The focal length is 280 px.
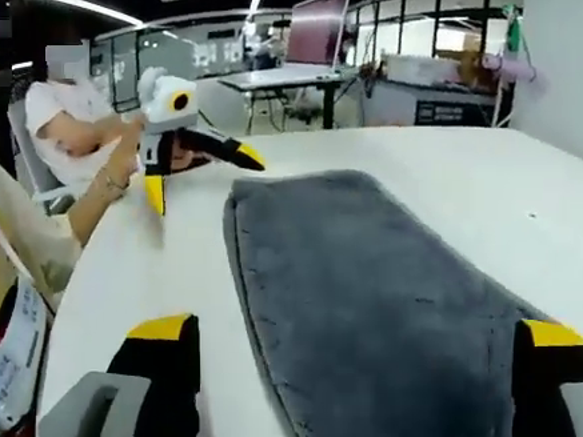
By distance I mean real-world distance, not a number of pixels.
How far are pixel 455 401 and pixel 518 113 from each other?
2.775m

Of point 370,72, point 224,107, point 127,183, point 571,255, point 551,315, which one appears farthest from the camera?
point 224,107

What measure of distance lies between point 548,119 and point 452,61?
1.038 meters

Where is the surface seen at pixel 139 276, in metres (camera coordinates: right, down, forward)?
(-0.153, 0.058, 0.247)

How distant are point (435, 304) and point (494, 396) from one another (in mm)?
85

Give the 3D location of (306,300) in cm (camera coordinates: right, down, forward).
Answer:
(0.9, 6.0, 20.2)

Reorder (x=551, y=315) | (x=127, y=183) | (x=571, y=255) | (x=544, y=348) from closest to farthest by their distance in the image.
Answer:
(x=544, y=348)
(x=551, y=315)
(x=571, y=255)
(x=127, y=183)

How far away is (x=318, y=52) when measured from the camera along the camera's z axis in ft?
2.235

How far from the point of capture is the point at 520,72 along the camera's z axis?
138.0cm

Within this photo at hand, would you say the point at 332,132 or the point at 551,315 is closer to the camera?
the point at 551,315

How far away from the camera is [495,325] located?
0.510 ft

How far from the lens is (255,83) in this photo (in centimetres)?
60.6

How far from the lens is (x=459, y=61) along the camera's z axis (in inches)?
77.66

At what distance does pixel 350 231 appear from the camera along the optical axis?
0.864 ft

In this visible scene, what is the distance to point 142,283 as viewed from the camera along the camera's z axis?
9.39 inches

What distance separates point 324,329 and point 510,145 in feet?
2.432

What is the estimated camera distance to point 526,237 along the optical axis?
25.3 centimetres

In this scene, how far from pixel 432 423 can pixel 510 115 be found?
282.5 centimetres

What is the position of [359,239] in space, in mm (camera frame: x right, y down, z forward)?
(62, 19, 253)

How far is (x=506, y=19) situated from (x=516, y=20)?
1395 mm

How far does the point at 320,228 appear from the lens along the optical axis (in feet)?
0.883

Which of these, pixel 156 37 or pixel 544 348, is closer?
pixel 544 348

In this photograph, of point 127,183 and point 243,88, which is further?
point 243,88
